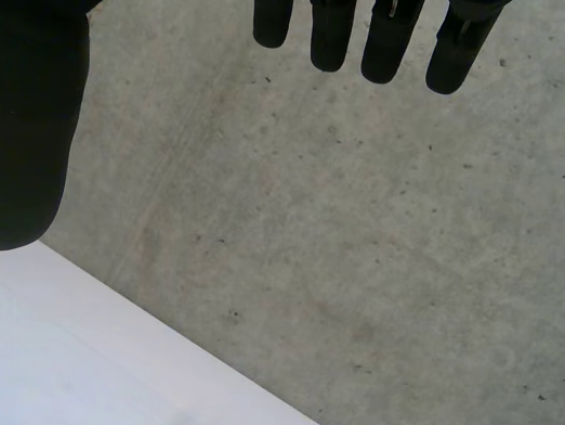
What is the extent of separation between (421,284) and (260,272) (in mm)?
241

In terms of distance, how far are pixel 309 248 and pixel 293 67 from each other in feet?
0.918

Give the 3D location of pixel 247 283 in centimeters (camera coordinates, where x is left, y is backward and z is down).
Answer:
(5.6, -67.4, 11.2)

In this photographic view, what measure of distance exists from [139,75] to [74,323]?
1.331 feet

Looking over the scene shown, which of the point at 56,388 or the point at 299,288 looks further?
the point at 299,288

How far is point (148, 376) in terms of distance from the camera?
0.525 meters

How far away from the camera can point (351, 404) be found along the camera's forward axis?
0.655 metres

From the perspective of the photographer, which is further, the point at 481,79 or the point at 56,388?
the point at 481,79

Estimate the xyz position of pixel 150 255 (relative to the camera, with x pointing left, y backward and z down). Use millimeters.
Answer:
(219, -697, 71)

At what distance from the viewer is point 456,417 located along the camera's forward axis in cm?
63.4

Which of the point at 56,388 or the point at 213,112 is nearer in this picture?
the point at 56,388

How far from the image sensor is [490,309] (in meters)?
0.625

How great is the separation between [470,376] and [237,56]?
1.943 ft

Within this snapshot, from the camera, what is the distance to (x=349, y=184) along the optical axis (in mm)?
650

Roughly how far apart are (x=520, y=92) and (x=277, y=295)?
1.494ft

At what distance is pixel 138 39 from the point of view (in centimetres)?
69.3

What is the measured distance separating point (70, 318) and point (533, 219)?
2.126 feet

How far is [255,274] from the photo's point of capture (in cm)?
67.3

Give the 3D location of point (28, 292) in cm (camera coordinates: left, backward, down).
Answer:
(34.1, -55.0, 10.7)

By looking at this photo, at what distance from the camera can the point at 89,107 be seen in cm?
70.8

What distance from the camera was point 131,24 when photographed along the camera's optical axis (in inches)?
27.32
